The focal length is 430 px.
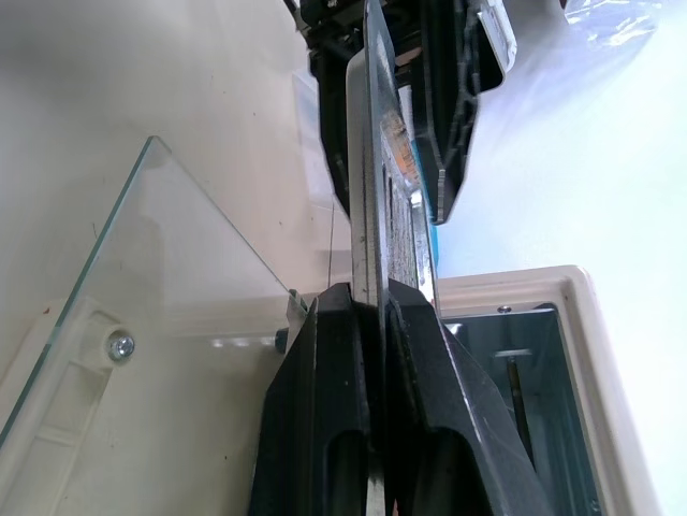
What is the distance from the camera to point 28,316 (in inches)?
5.79

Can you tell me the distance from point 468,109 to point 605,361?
0.483ft

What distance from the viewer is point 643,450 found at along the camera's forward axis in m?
0.175

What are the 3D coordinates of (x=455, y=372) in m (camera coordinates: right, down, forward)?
(0.017, 0.017, 0.062)

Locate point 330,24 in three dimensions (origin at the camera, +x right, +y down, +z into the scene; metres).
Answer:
(-0.003, -0.082, 0.147)

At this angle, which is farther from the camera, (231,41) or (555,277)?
(231,41)

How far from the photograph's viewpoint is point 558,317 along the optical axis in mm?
224

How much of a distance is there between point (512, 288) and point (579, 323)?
0.038 meters

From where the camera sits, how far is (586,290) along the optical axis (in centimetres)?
21.6

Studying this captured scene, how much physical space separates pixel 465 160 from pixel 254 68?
1.003 feet

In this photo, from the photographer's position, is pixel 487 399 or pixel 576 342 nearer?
pixel 487 399

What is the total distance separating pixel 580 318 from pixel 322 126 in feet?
0.521

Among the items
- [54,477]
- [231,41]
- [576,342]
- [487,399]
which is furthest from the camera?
[231,41]

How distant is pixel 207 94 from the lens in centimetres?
29.9

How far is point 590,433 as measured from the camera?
190 mm

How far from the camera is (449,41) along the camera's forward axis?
0.393 ft

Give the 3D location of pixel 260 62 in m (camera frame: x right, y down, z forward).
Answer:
(-0.071, -0.177, 0.383)

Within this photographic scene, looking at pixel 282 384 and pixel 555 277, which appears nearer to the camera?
pixel 282 384

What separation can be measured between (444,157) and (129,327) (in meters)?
0.149

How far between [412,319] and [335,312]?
0.043 ft

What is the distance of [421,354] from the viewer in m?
0.064

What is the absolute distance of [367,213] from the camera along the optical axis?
78mm

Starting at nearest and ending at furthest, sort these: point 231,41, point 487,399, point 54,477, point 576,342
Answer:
1. point 487,399
2. point 54,477
3. point 576,342
4. point 231,41
